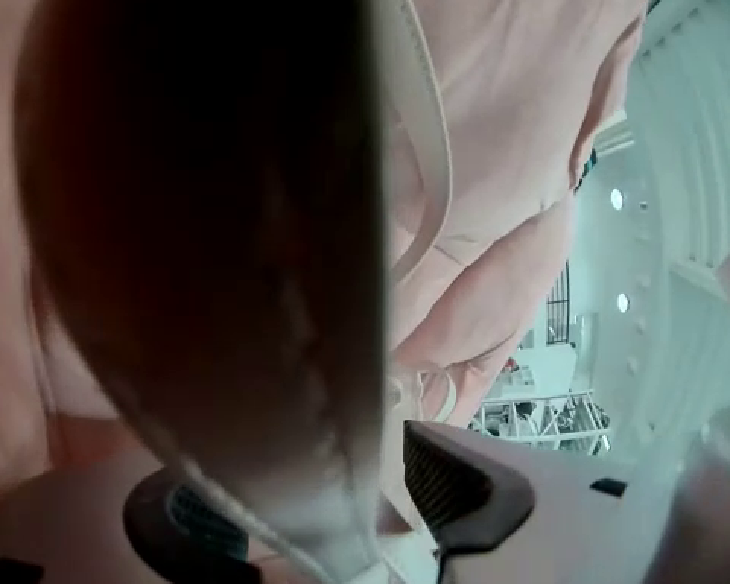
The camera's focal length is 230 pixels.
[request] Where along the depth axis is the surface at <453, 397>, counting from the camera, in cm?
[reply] 33.9 cm.
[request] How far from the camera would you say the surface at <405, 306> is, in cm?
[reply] 26.7 cm.
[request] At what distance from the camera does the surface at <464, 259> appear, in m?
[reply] 0.268 m.
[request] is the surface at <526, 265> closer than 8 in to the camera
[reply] No.
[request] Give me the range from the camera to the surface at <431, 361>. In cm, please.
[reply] 32.8 cm.
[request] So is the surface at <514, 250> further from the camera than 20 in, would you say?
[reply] No.
